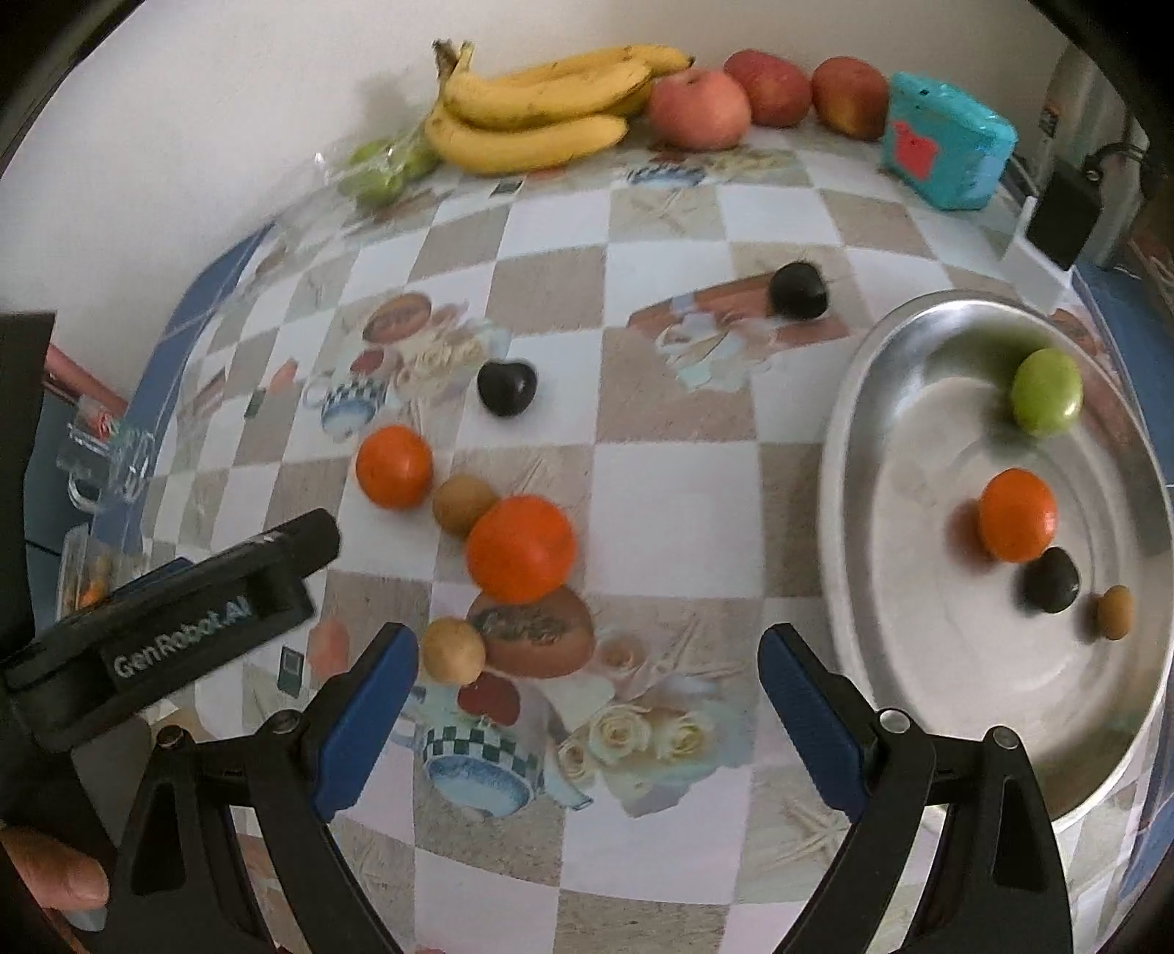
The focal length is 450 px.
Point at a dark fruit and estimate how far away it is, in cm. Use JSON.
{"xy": [507, 385], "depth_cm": 18.3}
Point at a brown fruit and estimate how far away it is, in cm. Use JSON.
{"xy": [462, 498], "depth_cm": 17.0}
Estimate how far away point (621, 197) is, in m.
0.233
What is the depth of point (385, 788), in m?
0.157
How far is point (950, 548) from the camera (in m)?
0.136
